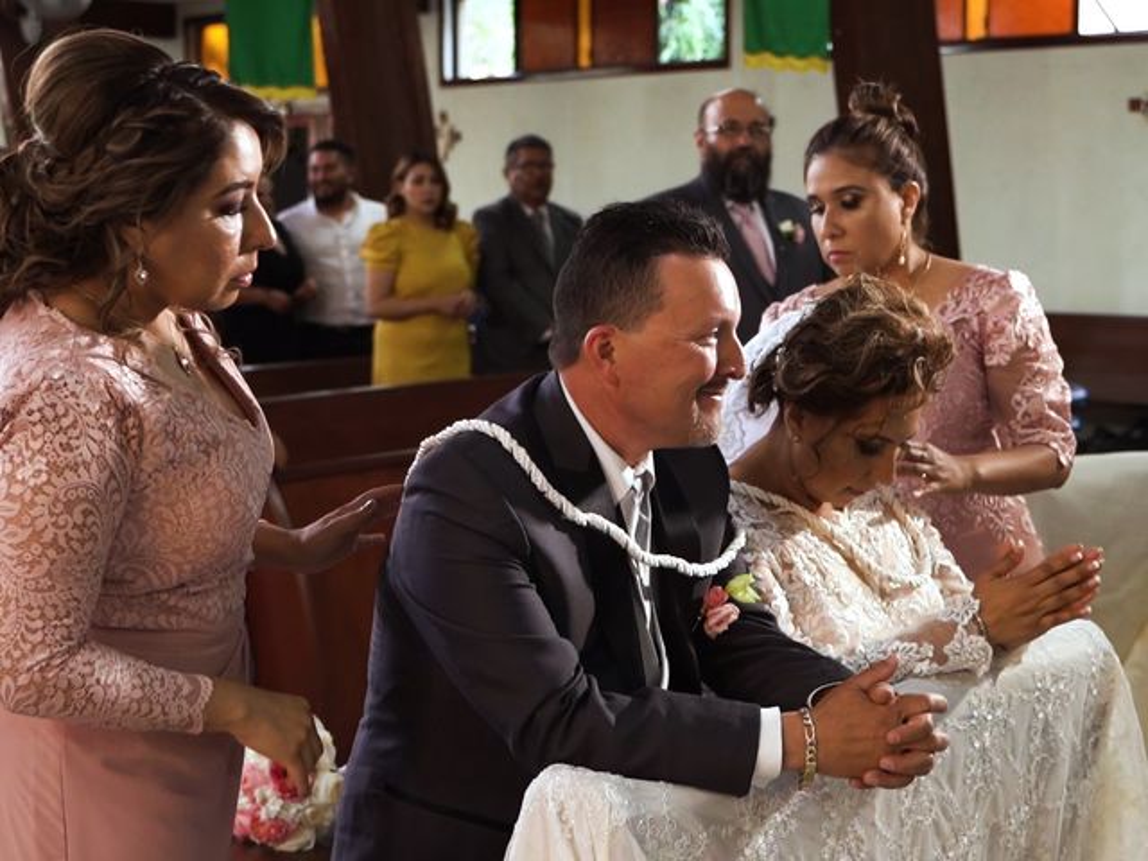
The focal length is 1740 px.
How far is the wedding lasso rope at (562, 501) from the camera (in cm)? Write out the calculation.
Endpoints: (427, 437), (732, 563)
Actual span ≈ 37.1 cm
Span in the image = √((732 − 427)² + (563 − 437)²) = 330 px
Depth = focal length × actual span / span in the image = 1740 × 37.1 / 330 = 195.6 cm
